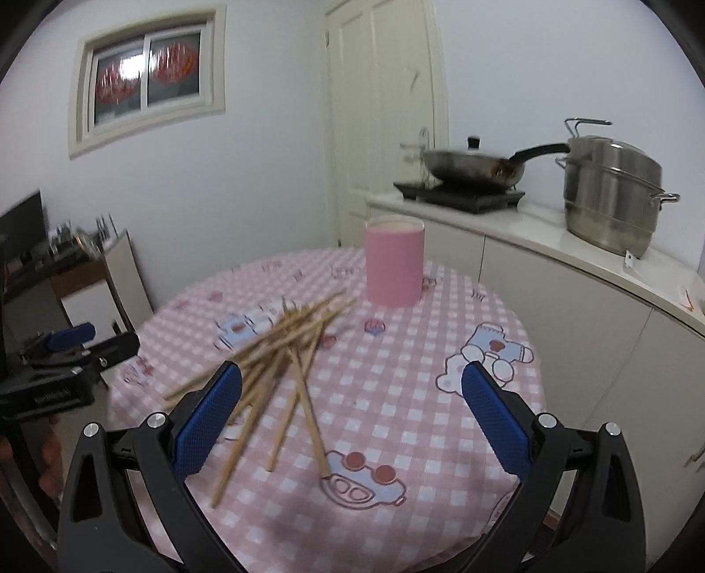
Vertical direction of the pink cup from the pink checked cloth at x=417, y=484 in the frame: up
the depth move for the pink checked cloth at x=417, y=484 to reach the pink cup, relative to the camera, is farther
